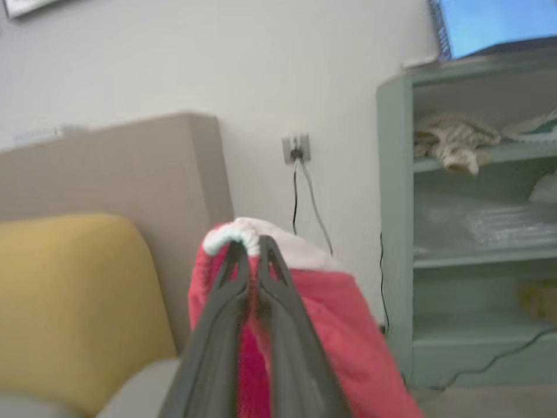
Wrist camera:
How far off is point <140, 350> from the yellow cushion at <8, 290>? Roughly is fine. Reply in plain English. Close to 33 centimeters.
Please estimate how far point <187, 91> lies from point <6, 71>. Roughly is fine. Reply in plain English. 75 centimeters or so.
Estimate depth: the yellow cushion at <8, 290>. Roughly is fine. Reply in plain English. 52 centimeters or so.
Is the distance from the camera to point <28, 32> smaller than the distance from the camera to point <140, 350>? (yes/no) No.
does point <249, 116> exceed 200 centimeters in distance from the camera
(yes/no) No.
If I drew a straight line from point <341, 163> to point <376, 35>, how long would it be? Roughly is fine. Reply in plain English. Roughly 38 centimeters.
